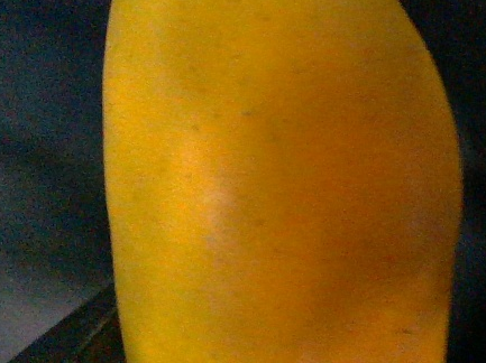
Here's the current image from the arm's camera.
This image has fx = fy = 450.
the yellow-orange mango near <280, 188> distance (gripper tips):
0.05 meters
